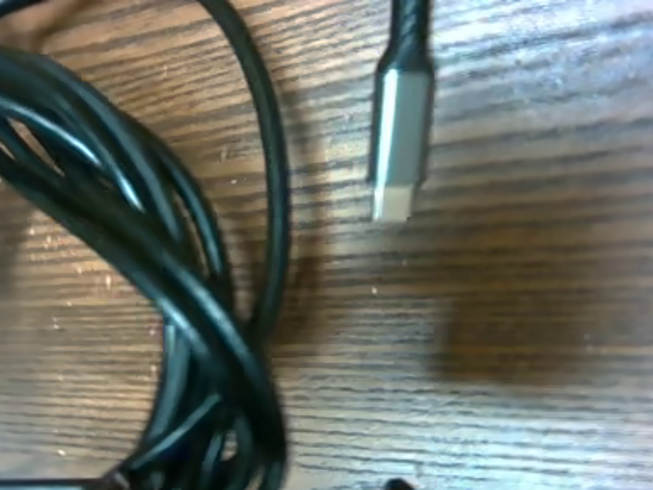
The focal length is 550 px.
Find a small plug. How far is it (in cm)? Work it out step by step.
Location: (397, 138)
Opposite edges: (373, 108), (432, 113)
Size in the image = sqrt((432 - 373)**2 + (113 - 108)**2) = 59 px
True size ~ 1.2 cm
Depth = focal length * true size / size in the image = 550 * 1.2 / 59 = 11.2 cm
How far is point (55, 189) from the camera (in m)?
0.116
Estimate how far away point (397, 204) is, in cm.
11.4
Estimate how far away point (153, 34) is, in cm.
12.6
